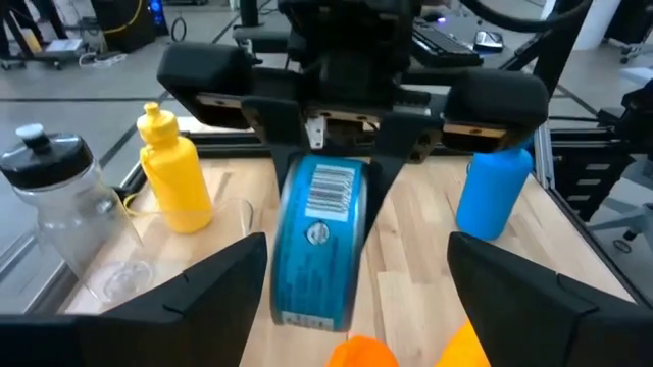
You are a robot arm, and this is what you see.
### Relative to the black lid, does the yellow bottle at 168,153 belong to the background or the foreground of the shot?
the background

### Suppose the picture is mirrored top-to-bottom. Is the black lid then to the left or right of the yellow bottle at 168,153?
left

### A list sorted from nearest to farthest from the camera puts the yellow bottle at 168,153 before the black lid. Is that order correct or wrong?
wrong

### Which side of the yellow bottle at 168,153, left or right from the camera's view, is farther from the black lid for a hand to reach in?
right

